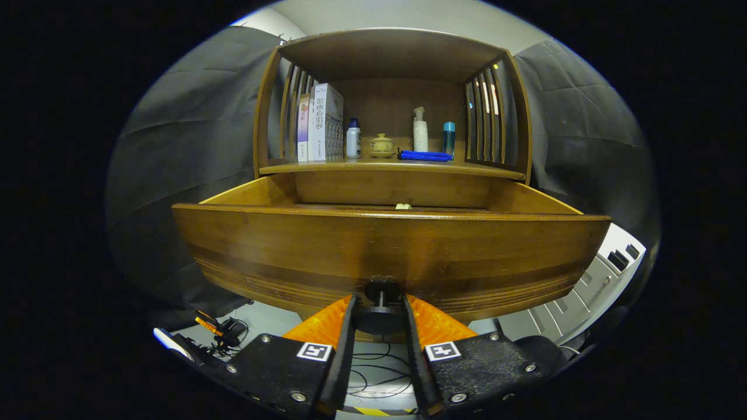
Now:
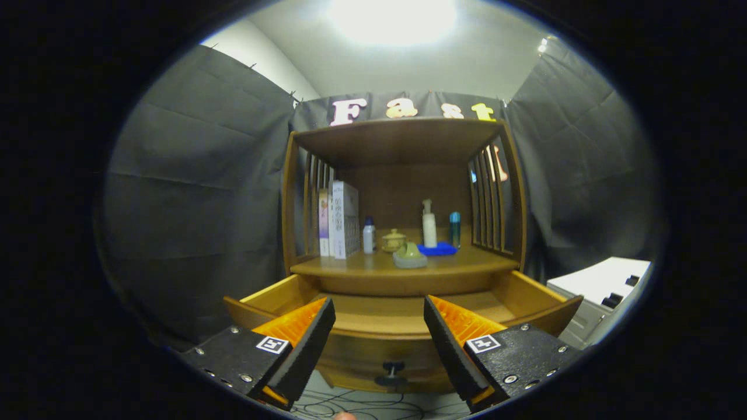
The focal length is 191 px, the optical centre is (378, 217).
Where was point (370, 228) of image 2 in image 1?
[354, 130]
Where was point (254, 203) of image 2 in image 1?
[232, 130]
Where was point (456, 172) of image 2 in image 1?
[452, 91]
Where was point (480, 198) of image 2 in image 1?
[478, 116]
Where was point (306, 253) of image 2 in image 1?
[280, 156]
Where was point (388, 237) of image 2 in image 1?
[374, 140]
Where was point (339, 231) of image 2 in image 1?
[320, 129]
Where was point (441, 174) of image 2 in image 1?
[435, 89]
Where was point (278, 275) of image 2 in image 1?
hidden
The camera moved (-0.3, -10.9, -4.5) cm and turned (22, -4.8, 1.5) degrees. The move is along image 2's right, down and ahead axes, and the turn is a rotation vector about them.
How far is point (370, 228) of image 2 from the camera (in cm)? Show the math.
Same point in image 1: (354, 130)
Lens distortion: too large to triangulate
Estimated depth ≈ 59.7 cm
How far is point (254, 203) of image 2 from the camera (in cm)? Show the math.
Same point in image 1: (232, 130)
Lens distortion: too large to triangulate
Estimated depth ≈ 90.4 cm
